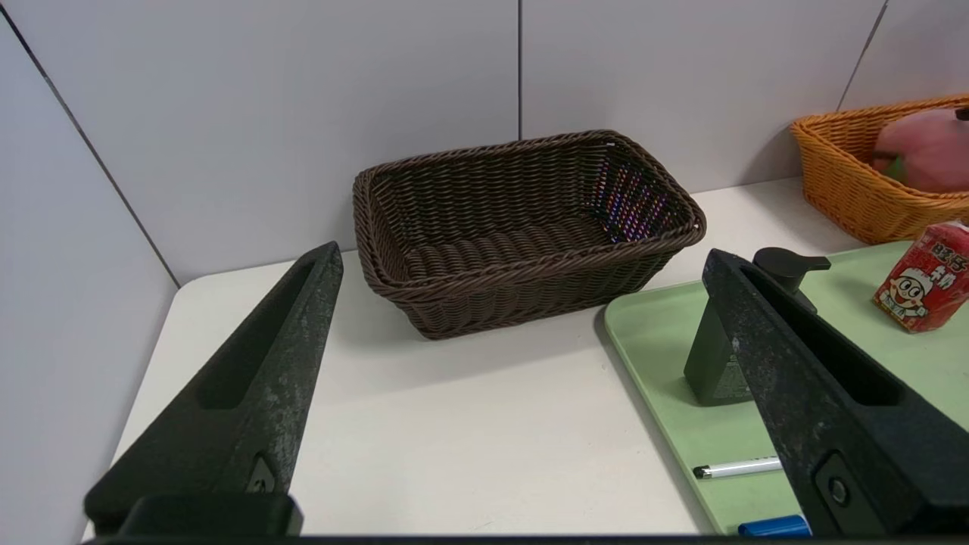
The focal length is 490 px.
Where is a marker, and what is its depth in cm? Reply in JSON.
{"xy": [761, 464], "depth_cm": 34.4}
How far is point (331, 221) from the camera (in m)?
0.539
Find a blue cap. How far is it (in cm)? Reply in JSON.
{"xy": [785, 524], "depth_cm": 30.5}
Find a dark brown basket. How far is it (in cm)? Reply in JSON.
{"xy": [523, 229], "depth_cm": 56.8}
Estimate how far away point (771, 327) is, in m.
0.094
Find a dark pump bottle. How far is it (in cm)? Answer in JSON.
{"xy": [715, 375], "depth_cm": 36.3}
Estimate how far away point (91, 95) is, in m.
0.409
